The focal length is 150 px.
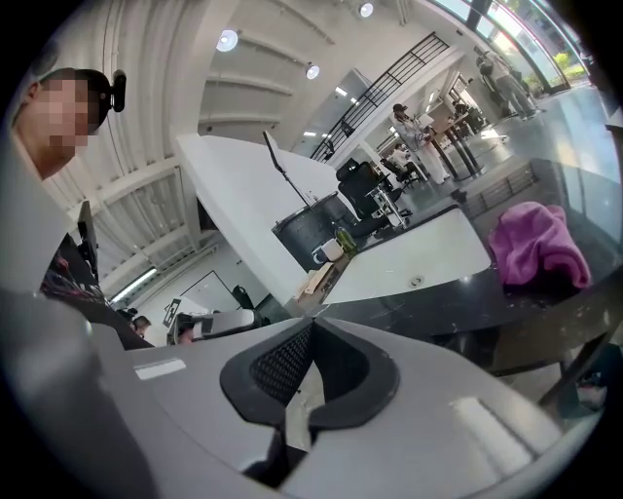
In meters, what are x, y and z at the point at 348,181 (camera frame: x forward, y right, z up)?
(1.781, 0.454, 0.809)

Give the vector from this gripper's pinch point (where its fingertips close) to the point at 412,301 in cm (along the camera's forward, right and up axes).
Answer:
(10.3, 17.3, -4.2)

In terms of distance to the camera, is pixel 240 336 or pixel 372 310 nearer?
pixel 240 336

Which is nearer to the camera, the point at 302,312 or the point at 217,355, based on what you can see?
the point at 217,355

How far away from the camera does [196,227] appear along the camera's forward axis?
2.640m

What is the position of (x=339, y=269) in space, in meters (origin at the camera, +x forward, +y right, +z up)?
(0.604, 0.111, -0.104)

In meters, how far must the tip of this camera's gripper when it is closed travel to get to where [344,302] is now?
0.287

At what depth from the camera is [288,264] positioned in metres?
1.153

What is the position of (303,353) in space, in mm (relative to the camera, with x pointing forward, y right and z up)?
(87, -7, -75)

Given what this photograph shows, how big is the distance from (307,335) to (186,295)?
3.336 meters

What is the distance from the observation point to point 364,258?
54.1 centimetres

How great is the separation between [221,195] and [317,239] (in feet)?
3.376

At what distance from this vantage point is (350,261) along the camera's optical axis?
0.602 m

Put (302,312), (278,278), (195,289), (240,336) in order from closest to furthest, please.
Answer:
1. (240,336)
2. (302,312)
3. (278,278)
4. (195,289)

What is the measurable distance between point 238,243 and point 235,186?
1.614 feet

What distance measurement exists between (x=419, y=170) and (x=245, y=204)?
3.864m

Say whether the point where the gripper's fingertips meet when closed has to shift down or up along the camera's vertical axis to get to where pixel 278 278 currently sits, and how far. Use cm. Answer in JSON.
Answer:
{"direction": "down", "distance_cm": 19.9}

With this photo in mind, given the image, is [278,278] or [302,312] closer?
[302,312]

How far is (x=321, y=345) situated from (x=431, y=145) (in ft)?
9.977

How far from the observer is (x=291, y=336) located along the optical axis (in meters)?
0.078

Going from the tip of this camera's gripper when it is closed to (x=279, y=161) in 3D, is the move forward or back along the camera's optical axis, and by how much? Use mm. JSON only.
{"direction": "forward", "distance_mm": 1179}

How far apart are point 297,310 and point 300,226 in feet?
3.722

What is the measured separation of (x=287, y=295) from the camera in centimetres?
110.8

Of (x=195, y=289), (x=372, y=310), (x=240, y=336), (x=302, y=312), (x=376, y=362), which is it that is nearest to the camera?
(x=376, y=362)

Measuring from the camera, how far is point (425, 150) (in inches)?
72.42

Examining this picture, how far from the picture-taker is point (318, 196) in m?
2.566

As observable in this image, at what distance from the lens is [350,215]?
231.4 centimetres
